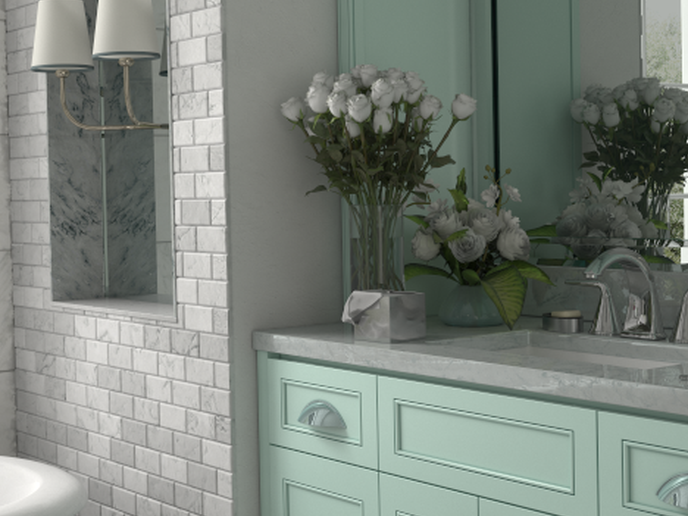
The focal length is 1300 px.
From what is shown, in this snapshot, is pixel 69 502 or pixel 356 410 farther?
pixel 69 502

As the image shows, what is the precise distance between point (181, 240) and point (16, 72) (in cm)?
107

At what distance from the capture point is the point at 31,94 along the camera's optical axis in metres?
3.92

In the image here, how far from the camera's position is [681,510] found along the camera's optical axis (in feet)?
7.50

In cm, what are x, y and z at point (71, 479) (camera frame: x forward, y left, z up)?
(332, 70, -57)

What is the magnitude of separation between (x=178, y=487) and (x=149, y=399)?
0.26 meters

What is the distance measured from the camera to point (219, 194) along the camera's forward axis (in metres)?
3.16

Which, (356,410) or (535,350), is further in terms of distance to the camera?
(535,350)

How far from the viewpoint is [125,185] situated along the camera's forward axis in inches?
152

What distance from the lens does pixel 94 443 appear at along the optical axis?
371cm

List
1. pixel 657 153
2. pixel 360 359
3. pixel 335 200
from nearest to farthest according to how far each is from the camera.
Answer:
1. pixel 360 359
2. pixel 657 153
3. pixel 335 200

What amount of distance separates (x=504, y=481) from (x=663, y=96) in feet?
3.51

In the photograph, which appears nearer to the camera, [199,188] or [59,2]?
[199,188]

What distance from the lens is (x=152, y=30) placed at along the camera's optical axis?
3.37 m

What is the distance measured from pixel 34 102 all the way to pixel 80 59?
1.17 feet

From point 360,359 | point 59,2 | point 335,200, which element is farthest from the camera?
point 59,2

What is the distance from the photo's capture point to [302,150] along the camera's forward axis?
3292 mm

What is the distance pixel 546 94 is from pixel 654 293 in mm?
696

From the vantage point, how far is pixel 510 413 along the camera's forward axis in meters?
2.57

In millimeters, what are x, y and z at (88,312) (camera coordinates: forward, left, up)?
(3704, 733, -157)

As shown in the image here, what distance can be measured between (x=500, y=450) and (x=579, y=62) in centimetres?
115

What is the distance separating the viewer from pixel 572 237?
3.34m

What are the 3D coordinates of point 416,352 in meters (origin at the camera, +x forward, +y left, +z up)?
(2.77, -0.15, -0.20)
